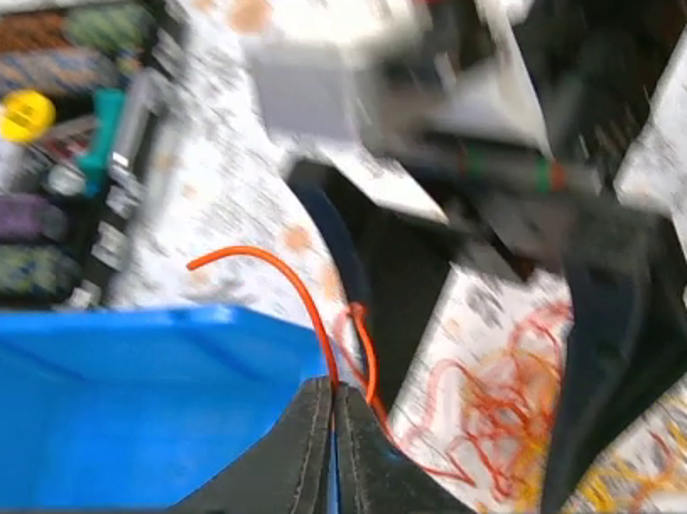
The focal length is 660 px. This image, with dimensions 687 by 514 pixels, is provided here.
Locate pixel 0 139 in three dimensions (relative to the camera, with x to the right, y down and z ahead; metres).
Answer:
(-0.296, -0.101, 0.578)

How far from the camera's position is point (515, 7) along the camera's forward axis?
52.1 centimetres

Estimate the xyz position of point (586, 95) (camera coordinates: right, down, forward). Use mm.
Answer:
(77, -51, 215)

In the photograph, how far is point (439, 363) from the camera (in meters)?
0.419

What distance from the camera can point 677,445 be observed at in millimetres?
362

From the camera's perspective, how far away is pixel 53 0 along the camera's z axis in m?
0.690

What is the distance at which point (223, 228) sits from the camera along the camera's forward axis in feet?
1.671

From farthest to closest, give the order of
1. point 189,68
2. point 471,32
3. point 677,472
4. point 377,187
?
point 189,68 > point 377,187 > point 677,472 > point 471,32

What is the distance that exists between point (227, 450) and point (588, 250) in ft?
1.057

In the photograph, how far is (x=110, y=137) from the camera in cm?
54.0

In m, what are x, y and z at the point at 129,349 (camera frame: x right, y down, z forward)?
(-0.131, 0.057, 0.399)

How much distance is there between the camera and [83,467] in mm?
450

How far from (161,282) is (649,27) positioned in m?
0.380

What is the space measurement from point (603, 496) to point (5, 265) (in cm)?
43.8

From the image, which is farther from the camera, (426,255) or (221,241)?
(221,241)

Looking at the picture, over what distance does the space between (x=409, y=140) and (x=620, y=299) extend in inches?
3.16

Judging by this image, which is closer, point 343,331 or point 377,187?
point 343,331

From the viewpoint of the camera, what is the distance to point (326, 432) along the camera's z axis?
0.369ft

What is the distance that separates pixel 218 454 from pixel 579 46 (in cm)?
32.9

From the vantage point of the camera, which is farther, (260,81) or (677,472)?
(677,472)

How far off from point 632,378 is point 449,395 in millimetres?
204

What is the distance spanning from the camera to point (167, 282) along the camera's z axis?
50.1 cm

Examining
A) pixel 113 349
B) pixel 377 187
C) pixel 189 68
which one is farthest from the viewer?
pixel 189 68
